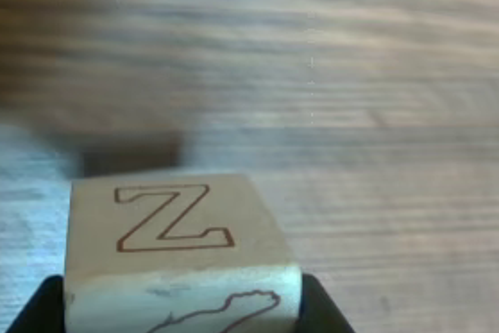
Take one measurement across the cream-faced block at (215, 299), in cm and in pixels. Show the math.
Actual size ≈ 3.0 cm
Edge pixels: (67, 299), (299, 299)
Size in pixels = 299 − 67 = 232 px
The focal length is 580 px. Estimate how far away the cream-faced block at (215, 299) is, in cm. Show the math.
Distance = focal length × actual size / size in pixels = 580 × 3.0 / 232 = 7.5 cm
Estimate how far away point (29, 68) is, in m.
0.11
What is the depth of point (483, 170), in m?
0.14
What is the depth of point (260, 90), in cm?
12.2
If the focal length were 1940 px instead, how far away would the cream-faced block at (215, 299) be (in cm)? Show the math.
Distance = focal length × actual size / size in pixels = 1940 × 3.0 / 232 = 25.1 cm
